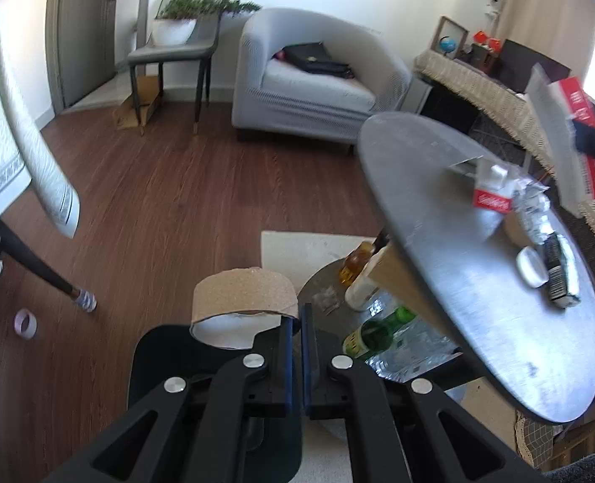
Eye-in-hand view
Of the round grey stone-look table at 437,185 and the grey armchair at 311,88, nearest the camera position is the round grey stone-look table.
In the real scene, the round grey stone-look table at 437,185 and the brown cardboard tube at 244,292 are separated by 7.8in, point to point.
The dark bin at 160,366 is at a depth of 13.5in.
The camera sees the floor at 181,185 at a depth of 34.3in.
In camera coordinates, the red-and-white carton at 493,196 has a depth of 8.4in.
